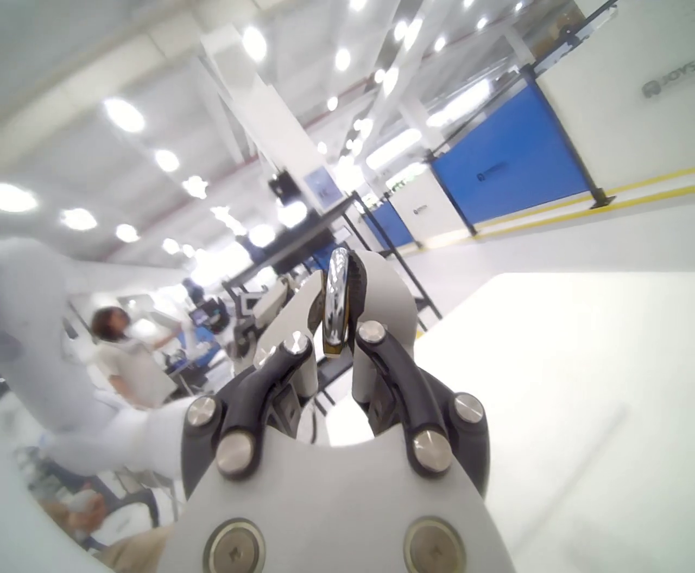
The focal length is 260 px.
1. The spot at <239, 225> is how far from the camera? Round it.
5.2 m
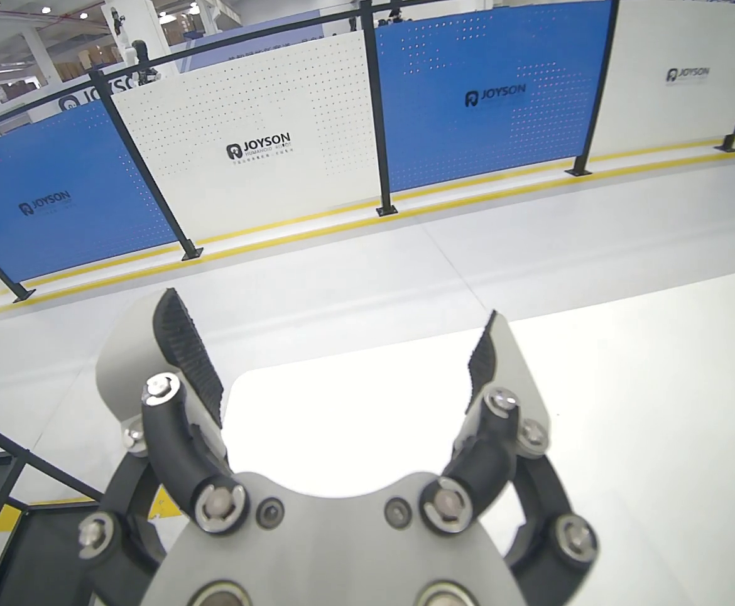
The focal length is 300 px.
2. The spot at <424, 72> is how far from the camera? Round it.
1.7 m
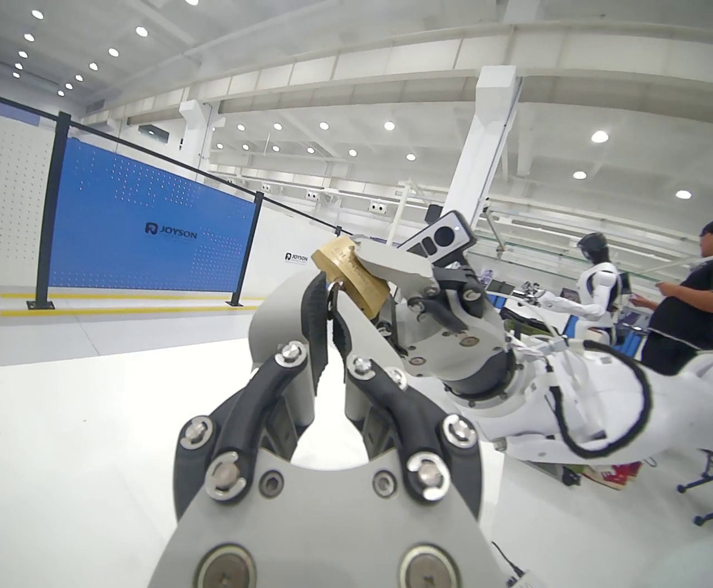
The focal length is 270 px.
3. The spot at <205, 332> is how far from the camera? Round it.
1.9 m
